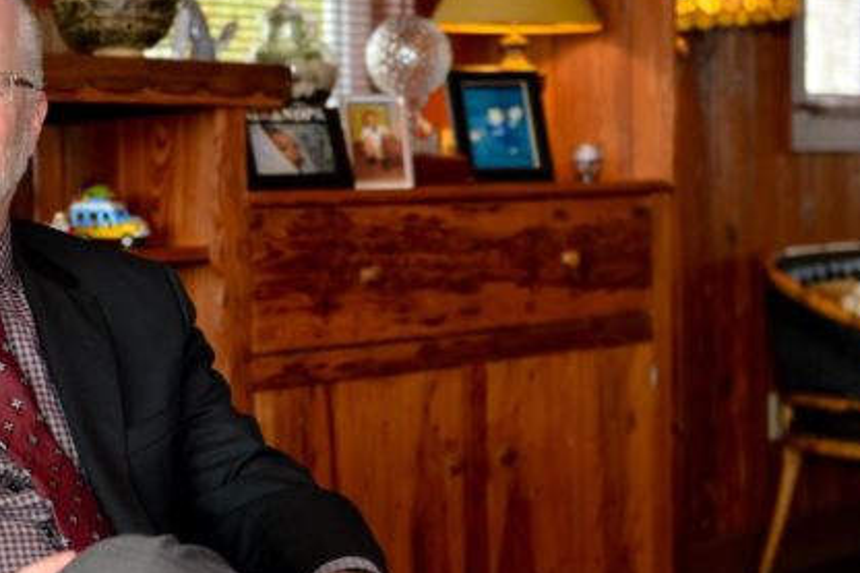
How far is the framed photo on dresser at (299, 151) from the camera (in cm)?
326.8
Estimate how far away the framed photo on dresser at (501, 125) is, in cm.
377.1
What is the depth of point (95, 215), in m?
2.836
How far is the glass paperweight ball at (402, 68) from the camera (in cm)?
364.3
